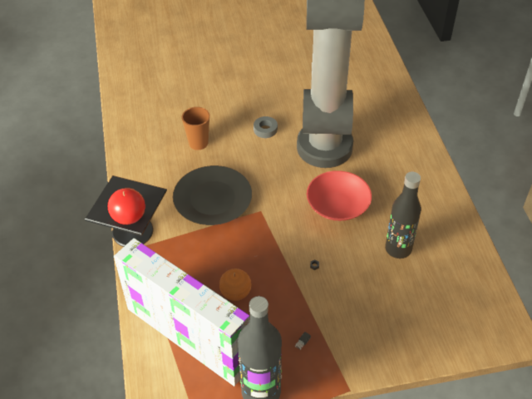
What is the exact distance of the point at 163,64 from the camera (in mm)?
2101

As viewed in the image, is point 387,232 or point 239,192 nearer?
point 387,232

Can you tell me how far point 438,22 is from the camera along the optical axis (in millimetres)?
3630

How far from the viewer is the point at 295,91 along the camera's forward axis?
6.642ft

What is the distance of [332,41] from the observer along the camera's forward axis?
159.1 cm

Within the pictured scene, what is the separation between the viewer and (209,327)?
1.36 metres

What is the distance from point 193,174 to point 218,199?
9.2 cm

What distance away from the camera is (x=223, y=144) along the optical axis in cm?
189.6

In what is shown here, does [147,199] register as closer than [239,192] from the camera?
Yes

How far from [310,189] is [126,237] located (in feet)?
1.42

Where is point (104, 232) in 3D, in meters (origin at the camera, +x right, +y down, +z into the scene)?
(-0.617, 0.125, 2.900)

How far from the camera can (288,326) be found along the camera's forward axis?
1.55 m

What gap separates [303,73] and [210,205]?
1.733 feet

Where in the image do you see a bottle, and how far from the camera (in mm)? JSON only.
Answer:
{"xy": [404, 219], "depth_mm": 1559}

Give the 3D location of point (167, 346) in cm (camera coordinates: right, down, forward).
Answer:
(-19.8, 29.4, 152.4)

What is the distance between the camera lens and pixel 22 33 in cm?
371.5

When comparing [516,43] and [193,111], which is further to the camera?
[516,43]

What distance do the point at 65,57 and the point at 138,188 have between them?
2.14 meters
